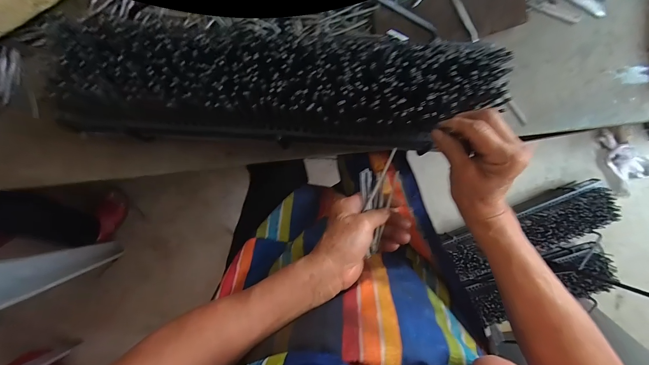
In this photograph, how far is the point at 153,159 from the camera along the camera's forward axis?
45.8 centimetres

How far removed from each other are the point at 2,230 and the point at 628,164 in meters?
1.943

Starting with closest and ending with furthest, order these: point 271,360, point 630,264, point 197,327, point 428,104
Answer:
point 271,360 < point 197,327 < point 428,104 < point 630,264

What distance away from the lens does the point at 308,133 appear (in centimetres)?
39.5

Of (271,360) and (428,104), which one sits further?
(428,104)

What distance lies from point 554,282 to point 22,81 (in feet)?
2.739

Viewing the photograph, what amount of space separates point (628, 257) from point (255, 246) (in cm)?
124.9

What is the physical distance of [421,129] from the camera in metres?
0.365

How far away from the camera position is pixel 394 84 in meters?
0.342

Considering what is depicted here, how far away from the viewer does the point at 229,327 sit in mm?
255

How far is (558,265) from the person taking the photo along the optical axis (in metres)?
0.873

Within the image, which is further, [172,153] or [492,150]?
[172,153]

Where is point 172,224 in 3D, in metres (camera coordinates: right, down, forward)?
(-0.514, 0.141, 0.936)

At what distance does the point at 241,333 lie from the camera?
25.8 centimetres

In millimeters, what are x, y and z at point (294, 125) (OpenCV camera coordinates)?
(-42, -79, 382)

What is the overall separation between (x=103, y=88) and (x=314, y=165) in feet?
2.148

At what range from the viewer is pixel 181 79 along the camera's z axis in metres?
0.343

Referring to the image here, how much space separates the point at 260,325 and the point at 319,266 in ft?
0.257

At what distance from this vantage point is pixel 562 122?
0.457 meters

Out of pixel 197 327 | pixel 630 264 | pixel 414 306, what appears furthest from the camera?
pixel 630 264

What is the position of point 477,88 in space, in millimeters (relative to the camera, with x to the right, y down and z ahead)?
(190, -116, 343)

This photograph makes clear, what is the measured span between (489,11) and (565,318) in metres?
0.445

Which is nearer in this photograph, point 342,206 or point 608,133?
point 342,206
